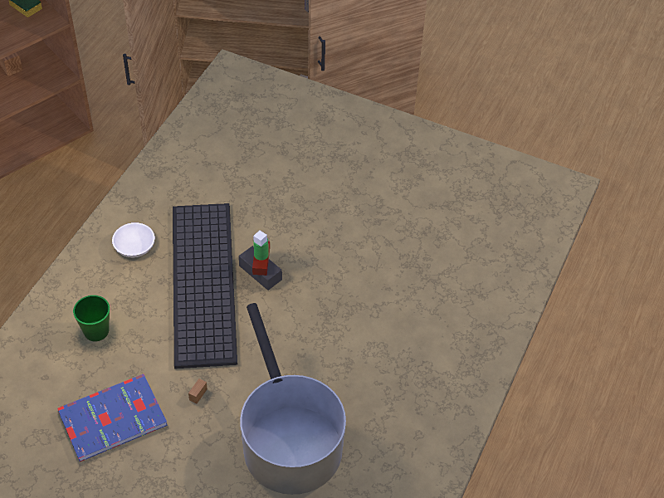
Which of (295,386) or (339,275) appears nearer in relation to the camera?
(295,386)

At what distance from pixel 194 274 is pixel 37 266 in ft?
3.758

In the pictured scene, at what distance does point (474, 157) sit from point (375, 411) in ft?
2.462

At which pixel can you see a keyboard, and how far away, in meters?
(203, 287), 2.521 meters

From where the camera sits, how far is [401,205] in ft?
8.860

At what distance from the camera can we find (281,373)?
7.897ft

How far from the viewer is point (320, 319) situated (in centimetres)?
249.3

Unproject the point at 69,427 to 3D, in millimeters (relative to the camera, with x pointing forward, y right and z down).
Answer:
(2298, -517, 351)

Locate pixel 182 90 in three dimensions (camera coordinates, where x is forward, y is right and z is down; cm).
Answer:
(395.9, -50.8, -53.6)

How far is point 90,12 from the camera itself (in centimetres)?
425.6

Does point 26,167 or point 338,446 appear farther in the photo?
point 26,167

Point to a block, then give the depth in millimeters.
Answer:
(263,280), 2523 millimeters

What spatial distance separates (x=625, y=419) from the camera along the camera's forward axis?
3.246 meters

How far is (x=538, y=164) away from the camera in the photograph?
2.792 metres

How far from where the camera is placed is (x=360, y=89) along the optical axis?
371.1 centimetres

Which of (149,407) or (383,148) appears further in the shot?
(383,148)

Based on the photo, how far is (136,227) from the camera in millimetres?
2613

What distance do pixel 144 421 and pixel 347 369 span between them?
42.6 centimetres

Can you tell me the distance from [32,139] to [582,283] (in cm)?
182.9
